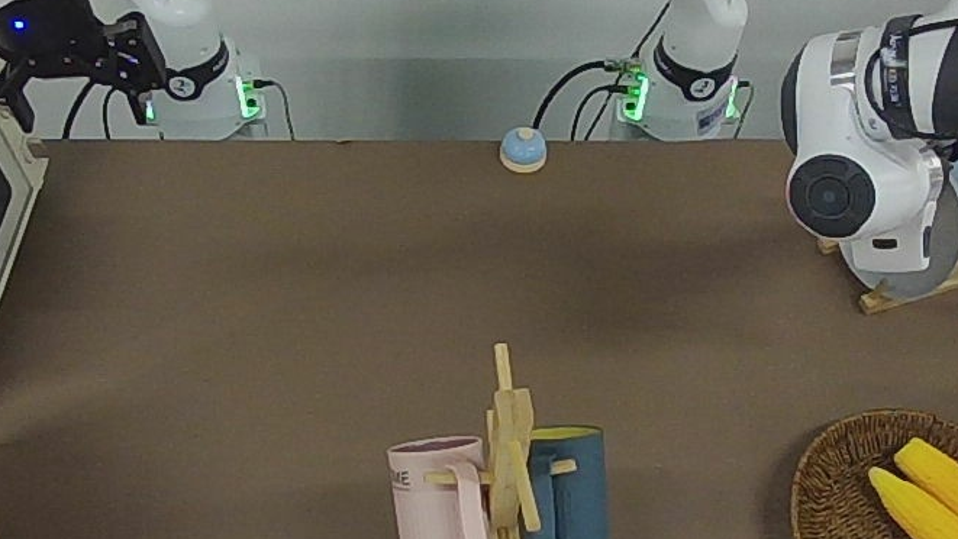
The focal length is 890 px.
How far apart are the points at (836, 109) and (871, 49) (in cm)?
5.3
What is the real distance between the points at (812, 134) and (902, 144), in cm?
11.4
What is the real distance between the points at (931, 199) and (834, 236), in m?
0.142
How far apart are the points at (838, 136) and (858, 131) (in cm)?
2.4
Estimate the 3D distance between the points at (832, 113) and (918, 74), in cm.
6.7
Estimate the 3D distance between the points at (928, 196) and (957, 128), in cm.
11.5
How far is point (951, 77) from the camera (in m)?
0.680
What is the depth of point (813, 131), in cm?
74.2
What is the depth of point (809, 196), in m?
0.739
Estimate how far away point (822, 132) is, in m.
0.735
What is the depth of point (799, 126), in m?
0.764
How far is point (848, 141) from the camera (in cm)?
72.1
